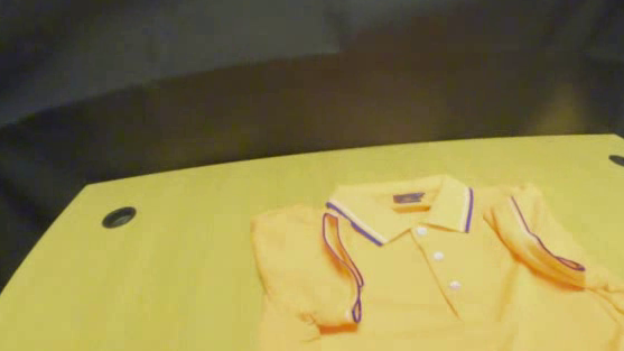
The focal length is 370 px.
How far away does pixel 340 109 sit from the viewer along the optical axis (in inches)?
22.13

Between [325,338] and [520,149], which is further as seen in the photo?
[520,149]

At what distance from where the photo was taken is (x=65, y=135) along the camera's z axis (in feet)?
1.832

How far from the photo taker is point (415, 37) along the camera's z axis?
1.653 feet

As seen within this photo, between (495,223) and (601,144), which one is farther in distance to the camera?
(601,144)

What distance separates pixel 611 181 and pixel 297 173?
50.1 cm

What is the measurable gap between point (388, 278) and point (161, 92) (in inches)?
18.48

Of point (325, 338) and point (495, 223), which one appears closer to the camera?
point (325, 338)

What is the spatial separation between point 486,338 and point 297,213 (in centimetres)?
25.0

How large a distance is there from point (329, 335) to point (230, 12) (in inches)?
19.74

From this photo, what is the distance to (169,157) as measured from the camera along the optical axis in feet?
1.953

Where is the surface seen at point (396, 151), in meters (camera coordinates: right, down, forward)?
(0.135, -0.045, 0.568)

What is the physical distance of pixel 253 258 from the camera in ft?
1.172

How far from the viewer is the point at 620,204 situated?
36.4 centimetres

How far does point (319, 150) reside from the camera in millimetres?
596

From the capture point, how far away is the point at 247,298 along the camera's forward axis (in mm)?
304

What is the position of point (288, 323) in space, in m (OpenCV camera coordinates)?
(-0.022, 0.135, 0.268)

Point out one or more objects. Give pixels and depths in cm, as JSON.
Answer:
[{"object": "orange polo shirt", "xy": [425, 329], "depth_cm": 24.7}, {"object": "wooden table", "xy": [134, 317], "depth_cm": 28.7}]
